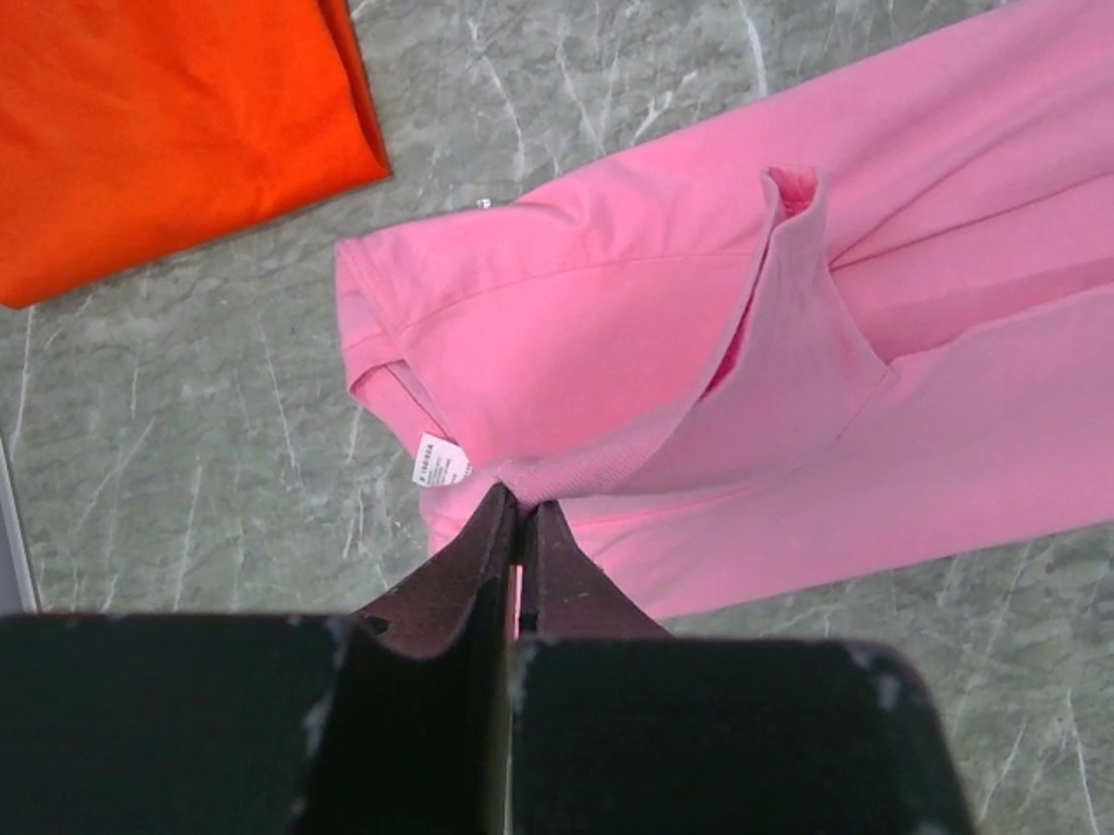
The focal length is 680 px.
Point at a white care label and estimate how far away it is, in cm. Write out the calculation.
Location: (442, 465)
Edge pixels: (436, 485), (450, 442)
Apparent size = sqrt((450 - 436)^2 + (485 - 442)^2) = 45 px
True size ≈ 2.5 cm
Depth = focal length * true size / apparent size = 680 * 2.5 / 45 = 37.8 cm
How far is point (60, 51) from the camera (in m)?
0.355
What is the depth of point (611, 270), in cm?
34.5
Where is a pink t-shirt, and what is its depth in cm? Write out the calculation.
Location: (667, 364)
Edge pixels: (714, 119), (818, 581)
Apparent size = sqrt((818 - 714)^2 + (581 - 119)^2) = 474 px
True size ≈ 23.4 cm
Depth = focal length * true size / apparent size = 680 * 23.4 / 474 = 33.6 cm
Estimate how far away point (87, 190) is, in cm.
36.0
